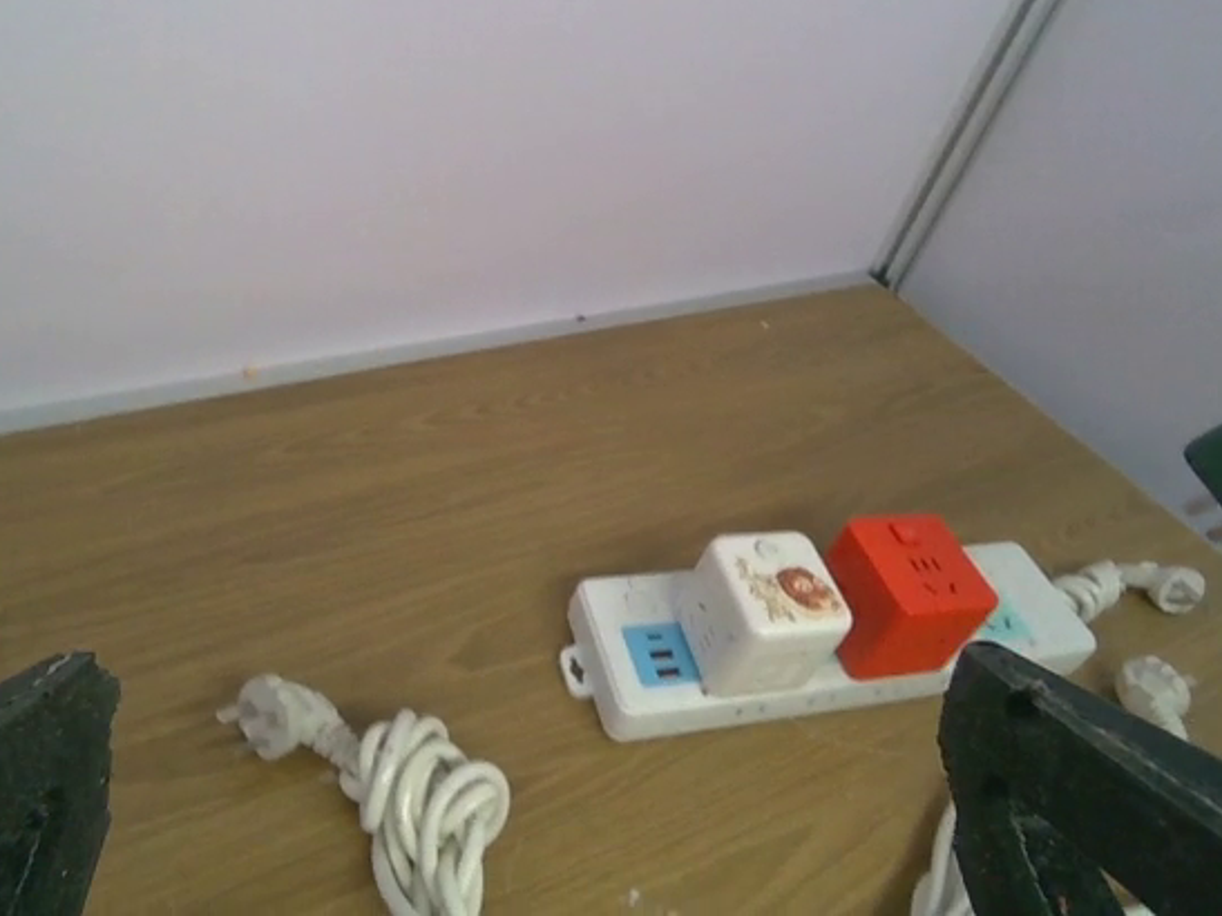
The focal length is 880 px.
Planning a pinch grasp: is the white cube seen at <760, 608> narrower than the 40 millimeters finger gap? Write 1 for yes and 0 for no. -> 0
